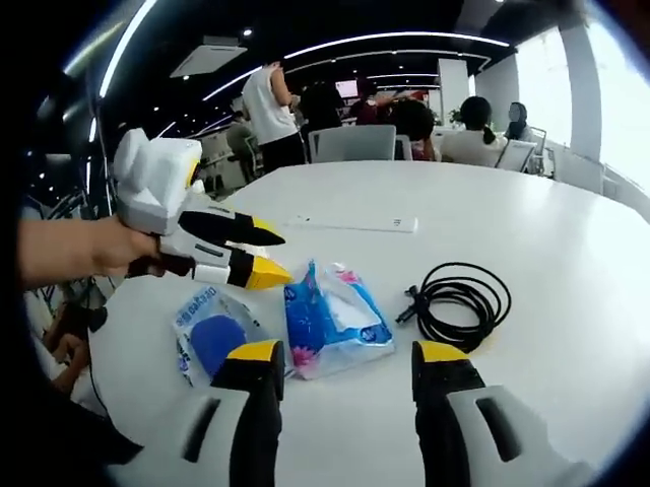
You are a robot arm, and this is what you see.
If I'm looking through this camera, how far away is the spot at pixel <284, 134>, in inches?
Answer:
Roughly 56.6in.
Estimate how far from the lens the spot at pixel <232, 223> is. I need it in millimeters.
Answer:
Roughly 223mm.
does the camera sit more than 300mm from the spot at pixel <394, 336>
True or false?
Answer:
False.
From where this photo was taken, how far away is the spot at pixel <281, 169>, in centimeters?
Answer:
Roughly 108.2cm.
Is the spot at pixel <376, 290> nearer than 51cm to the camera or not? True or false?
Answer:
True.
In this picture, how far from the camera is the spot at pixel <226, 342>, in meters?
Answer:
Roughly 0.232m.
